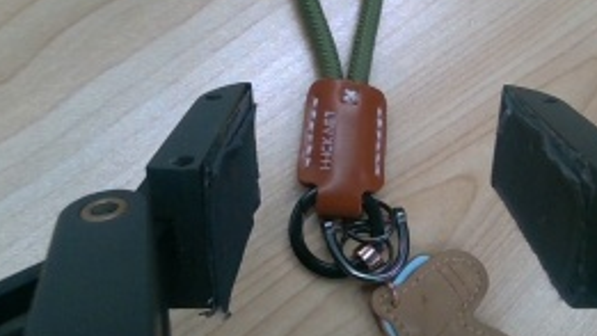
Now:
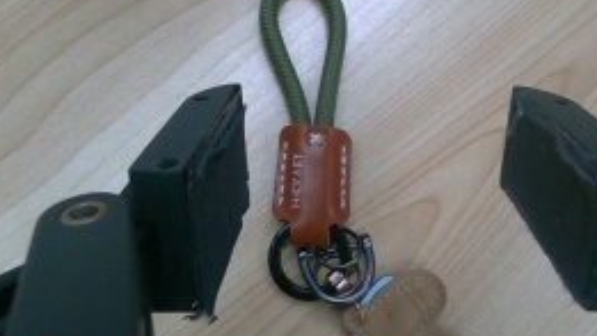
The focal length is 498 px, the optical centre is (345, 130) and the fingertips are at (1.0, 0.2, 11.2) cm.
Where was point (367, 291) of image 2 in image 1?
[400, 270]
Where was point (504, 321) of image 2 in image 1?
[547, 314]
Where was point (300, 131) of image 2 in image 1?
[334, 86]
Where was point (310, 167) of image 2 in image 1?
[343, 126]
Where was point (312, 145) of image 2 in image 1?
[346, 102]
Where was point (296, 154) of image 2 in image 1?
[327, 111]
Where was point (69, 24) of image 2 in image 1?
out of view
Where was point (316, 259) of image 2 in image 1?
[344, 231]
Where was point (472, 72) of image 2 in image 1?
[512, 47]
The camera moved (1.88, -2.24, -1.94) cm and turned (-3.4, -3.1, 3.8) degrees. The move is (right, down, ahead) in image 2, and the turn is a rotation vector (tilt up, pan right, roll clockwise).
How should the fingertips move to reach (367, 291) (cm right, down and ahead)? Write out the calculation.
Same point in image 1: (400, 270)
Lens distortion: small
Corrected for the turn = (400, 270) rotated by (3.4, 3.1, -3.8) degrees = (435, 235)
Shift in x = 435 - 367 = 68 px
Pixels from centre = 435 - 345 = 90 px
Depth = (focal length * move right - pixels from centre * move ahead) / shift = (498 * 1.88 - 90 * (-1.94)) / 68 = (936.24 - (-174.6)) / 68 = 1110.84 / 68 = 16.3 cm
Right of the camera = (x - centre x) * depth / focal length = (367 - 345) * 16.3 / 498 = 0.7 cm
Down from the camera = (y - centre y) * depth / focal length = (291 - 130) * 16.3 / 498 = 5.3 cm
Offset = (right, down, depth) - fingertips = (0.7, 5.3, 16.3) - (1.0, 0.2, 11.2) = (-0.3, 5.1, 5.1) cm
If I closed now, would that point be between the fingertips? no
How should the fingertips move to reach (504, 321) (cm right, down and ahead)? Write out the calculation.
Same point in image 1: (547, 314)
Lens distortion: small
Corrected for the turn = (547, 314) rotated by (3.4, 3.1, -3.8) degrees = (586, 270)
Shift in x = 586 - 504 = 82 px
Pixels from centre = 586 - 345 = 241 px
Depth = (focal length * move right - pixels from centre * move ahead) / shift = (498 * 1.88 - 241 * (-1.94)) / 82 = (936.24 - (-467.54)) / 82 = 1403.78 / 82 = 17.1 cm
Right of the camera = (x - centre x) * depth / focal length = (504 - 345) * 17.1 / 498 = 5.5 cm
Down from the camera = (y - centre y) * depth / focal length = (321 - 130) * 17.1 / 498 = 6.6 cm
Offset = (right, down, depth) - fingertips = (5.5, 6.6, 17.1) - (1.0, 0.2, 11.2) = (4.5, 6.4, 5.9) cm
If I closed now, would that point be between the fingertips? no
